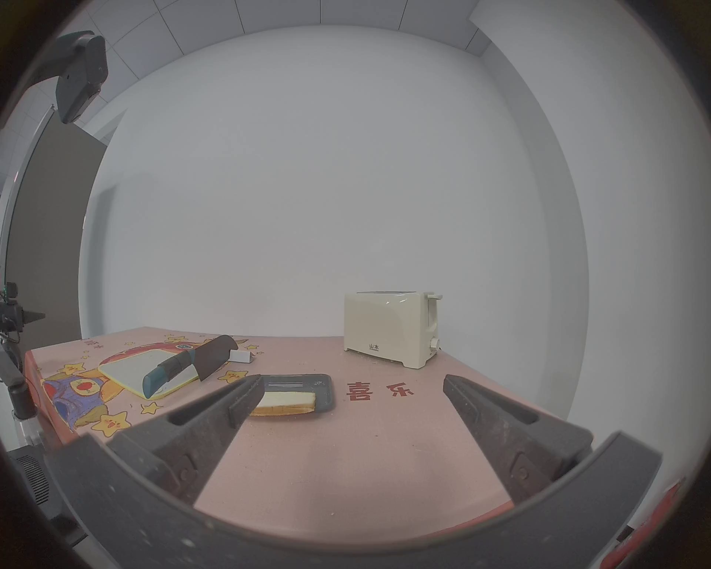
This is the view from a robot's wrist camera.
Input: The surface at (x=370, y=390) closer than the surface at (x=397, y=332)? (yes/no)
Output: yes
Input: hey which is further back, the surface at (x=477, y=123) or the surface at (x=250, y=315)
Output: the surface at (x=477, y=123)
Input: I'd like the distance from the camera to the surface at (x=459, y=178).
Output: roughly 72.5 cm
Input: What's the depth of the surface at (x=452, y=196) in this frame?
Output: roughly 72.2 cm
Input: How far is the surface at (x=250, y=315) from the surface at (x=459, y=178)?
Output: roughly 102.0 cm
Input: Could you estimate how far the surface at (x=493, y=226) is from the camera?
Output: roughly 73.3 cm
